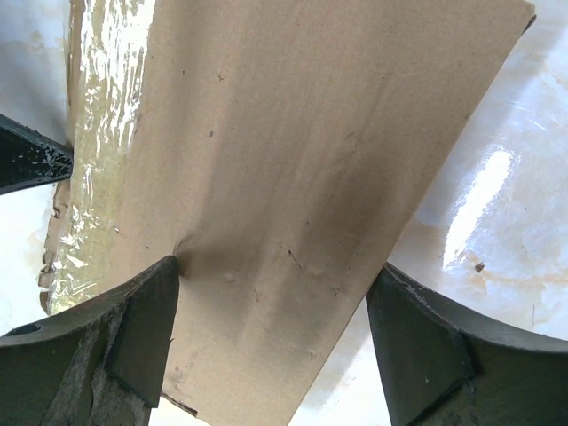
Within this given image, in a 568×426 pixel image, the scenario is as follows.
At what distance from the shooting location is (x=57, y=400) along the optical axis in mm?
66

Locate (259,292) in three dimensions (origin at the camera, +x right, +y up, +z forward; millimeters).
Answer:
(-10, -30, 137)

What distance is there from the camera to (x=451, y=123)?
101 mm

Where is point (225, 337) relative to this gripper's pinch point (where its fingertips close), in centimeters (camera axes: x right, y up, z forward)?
(-2.1, -3.2, 0.0)

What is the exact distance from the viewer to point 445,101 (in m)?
0.099

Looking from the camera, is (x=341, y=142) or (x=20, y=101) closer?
(x=341, y=142)

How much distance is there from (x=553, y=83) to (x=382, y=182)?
0.219 ft

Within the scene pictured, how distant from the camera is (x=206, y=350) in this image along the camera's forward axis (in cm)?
15.5

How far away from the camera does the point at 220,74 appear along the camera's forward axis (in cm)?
11.6

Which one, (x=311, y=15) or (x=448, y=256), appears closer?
(x=311, y=15)

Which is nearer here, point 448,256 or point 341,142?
point 341,142

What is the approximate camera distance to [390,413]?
0.117m

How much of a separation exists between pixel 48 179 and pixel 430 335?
0.577ft

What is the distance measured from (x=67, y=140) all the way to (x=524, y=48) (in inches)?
7.94

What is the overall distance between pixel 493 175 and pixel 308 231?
0.237ft

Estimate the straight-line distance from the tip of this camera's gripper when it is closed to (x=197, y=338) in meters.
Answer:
0.049

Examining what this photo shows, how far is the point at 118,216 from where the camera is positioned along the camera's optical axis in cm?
15.0

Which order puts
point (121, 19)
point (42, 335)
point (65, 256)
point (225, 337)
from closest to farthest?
point (42, 335) < point (121, 19) < point (225, 337) < point (65, 256)

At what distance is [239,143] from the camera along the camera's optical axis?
0.122 meters

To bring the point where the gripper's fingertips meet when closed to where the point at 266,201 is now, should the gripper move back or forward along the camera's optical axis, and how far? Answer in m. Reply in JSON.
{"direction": "back", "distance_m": 0.024}

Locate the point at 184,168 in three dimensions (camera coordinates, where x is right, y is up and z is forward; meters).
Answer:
(-0.038, 0.018, 0.131)

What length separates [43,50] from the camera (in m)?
0.165

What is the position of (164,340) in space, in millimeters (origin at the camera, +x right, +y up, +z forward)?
(-44, -45, 126)

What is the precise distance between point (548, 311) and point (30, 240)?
27.1cm

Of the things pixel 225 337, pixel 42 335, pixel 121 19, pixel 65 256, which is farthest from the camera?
pixel 65 256

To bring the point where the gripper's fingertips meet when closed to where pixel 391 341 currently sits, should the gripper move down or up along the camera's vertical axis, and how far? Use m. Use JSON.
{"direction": "down", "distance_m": 0.021}
